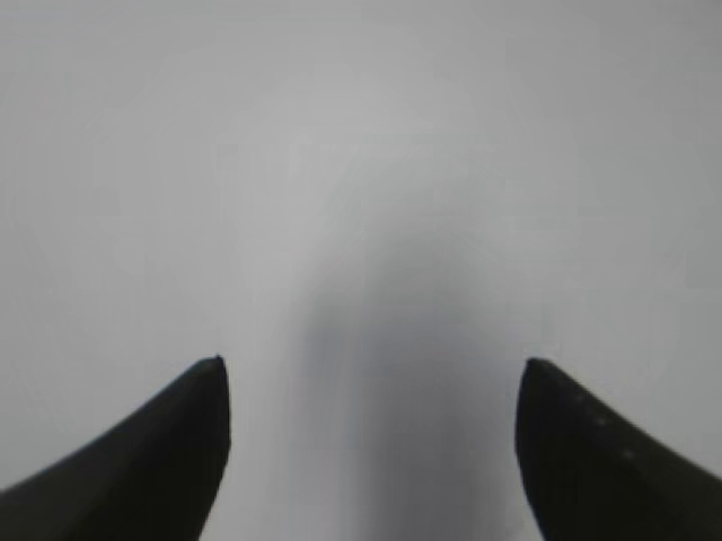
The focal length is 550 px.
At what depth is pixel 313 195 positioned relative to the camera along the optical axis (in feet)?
1.06

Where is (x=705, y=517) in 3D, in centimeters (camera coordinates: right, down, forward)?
(4.0, 3.1, 6.5)

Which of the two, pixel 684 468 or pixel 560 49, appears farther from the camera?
pixel 560 49

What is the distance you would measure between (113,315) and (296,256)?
0.373 feet

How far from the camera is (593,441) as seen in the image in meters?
0.09

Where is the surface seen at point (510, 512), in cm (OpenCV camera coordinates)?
(8.1, 14.4, 31.1)

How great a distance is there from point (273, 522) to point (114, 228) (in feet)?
0.64

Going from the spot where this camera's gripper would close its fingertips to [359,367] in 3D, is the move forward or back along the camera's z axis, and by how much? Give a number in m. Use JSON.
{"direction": "forward", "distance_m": 0.200}

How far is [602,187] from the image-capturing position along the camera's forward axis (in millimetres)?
314

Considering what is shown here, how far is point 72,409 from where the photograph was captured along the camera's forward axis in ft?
1.08

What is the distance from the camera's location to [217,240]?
32.7 cm

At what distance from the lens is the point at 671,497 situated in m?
0.07

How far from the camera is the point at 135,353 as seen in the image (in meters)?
0.33

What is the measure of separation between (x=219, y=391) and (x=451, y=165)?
23.8 centimetres

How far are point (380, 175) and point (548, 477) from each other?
238 millimetres

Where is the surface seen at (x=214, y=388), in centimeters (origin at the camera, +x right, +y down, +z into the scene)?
(-2.9, 2.6, 10.8)

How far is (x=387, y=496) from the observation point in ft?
1.04

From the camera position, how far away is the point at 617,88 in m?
0.32

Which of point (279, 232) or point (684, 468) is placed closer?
point (684, 468)

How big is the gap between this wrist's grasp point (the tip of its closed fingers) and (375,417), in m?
0.21

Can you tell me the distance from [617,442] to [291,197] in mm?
261

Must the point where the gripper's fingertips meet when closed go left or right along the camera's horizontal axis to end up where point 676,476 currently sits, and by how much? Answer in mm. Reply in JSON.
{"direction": "right", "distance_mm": 40}

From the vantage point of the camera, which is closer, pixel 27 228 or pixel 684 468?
pixel 684 468

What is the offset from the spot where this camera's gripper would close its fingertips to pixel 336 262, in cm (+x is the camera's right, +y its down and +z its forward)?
(-1.8, -2.8, 20.2)

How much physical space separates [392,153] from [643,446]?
10.05 inches
